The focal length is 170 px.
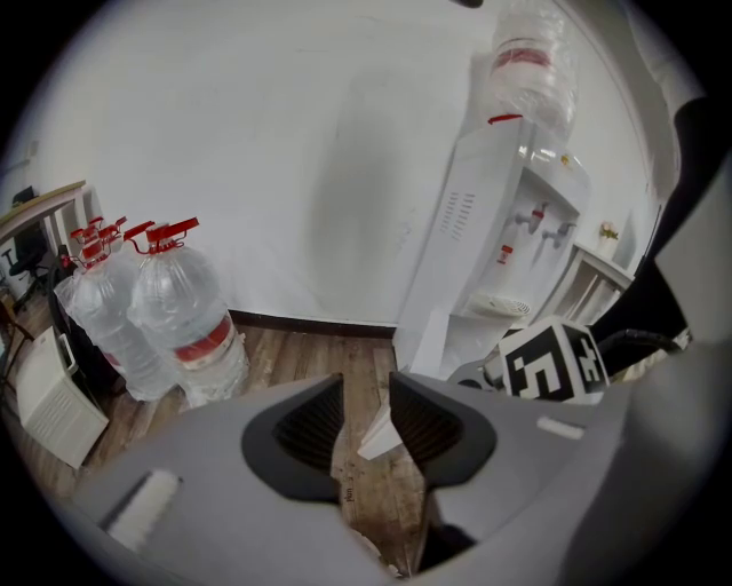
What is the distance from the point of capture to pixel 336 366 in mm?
630

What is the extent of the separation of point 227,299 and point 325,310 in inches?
17.04

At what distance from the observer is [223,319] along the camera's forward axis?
40.4 centimetres

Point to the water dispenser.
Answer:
(494, 218)

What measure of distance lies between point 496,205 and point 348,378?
2.201 feet

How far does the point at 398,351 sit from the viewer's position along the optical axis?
26.99 inches

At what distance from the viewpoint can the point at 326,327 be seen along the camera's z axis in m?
0.72

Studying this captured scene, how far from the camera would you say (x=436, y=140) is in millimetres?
394

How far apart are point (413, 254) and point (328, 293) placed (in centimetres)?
34.3

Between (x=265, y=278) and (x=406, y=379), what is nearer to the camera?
(x=406, y=379)

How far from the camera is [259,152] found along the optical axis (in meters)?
0.36

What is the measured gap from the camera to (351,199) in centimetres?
47.9

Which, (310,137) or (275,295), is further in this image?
(275,295)

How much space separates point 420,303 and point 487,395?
0.51 m

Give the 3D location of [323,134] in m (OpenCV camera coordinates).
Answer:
(-0.126, -0.428, 0.367)

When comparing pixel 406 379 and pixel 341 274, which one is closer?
pixel 406 379

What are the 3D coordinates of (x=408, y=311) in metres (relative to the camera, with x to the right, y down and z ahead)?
(0.155, 0.083, 0.653)

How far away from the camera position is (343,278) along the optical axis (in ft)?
2.02
